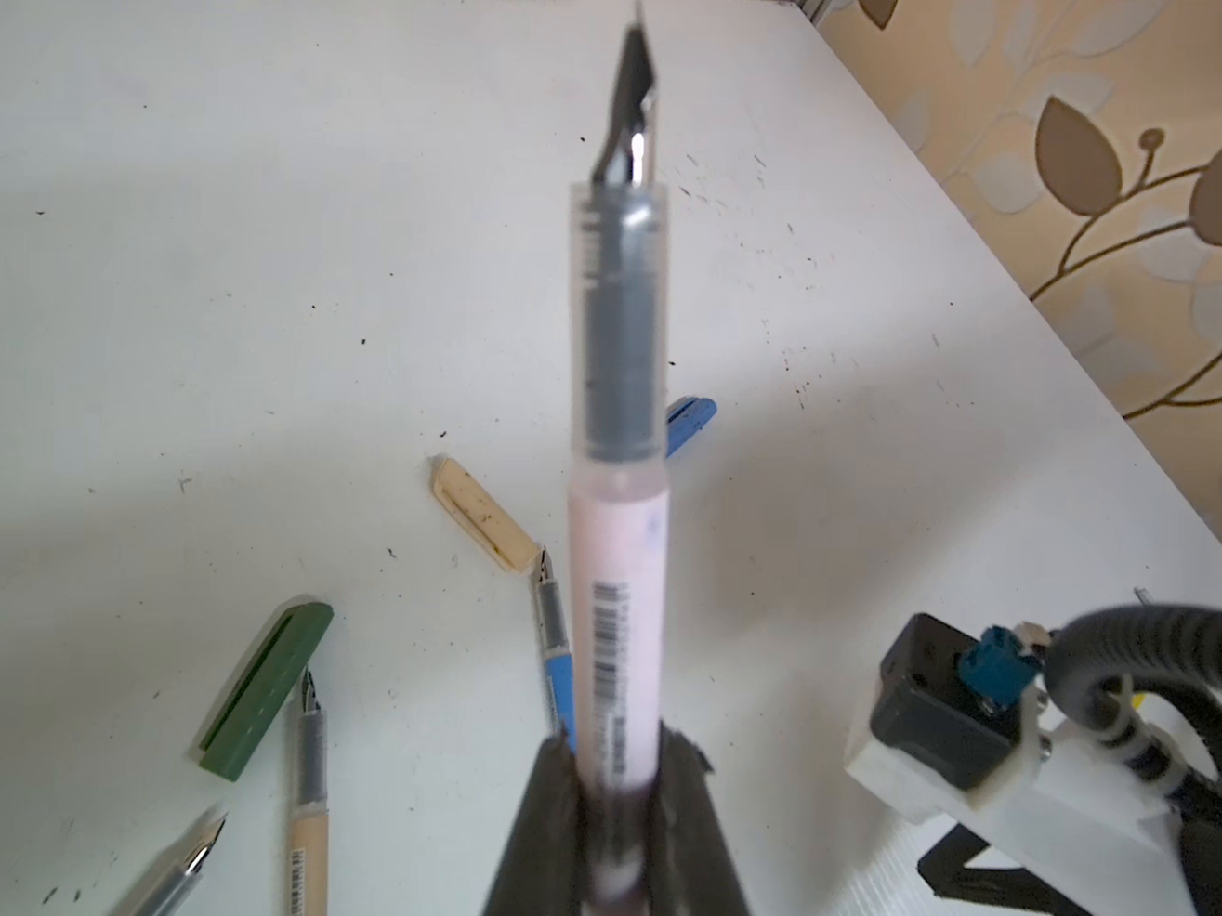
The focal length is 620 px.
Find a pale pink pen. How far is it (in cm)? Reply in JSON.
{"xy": [615, 222], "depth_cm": 5.9}
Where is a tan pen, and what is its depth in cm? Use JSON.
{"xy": [312, 721], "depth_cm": 22.0}
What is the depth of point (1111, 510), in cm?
47.9
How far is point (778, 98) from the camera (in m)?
0.574
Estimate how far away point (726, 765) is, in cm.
27.7
